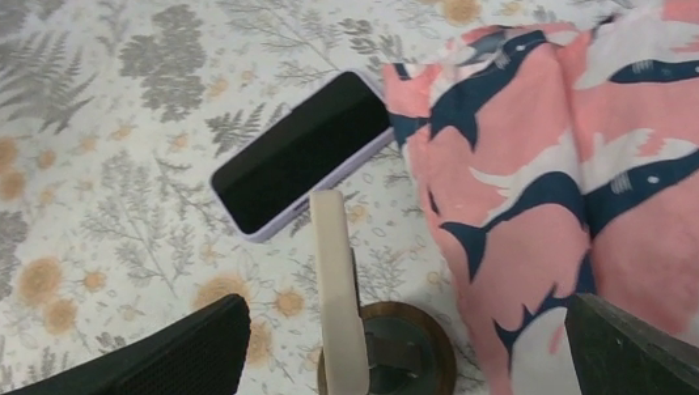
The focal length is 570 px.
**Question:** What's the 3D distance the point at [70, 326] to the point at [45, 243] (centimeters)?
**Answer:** Around 8.3 cm.

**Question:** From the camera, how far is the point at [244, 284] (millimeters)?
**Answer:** Around 431 mm.

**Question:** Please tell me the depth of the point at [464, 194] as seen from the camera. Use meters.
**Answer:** Around 0.350 m.

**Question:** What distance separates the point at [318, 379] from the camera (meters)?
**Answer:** Around 0.382 m.

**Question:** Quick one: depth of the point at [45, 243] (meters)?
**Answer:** Around 0.507 m.

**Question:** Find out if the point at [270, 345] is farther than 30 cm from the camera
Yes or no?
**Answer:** Yes.

